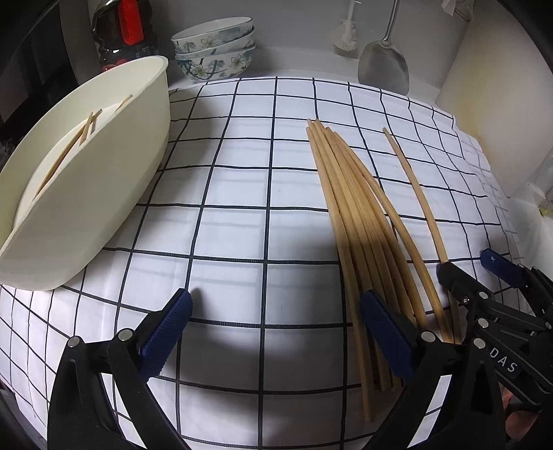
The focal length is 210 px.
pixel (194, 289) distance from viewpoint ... 11.4 cm
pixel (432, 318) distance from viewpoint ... 10.7 cm
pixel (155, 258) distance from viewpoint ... 12.1 cm
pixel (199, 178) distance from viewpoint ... 15.4 cm
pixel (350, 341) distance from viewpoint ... 10.4 cm
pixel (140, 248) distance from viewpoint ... 12.3 cm
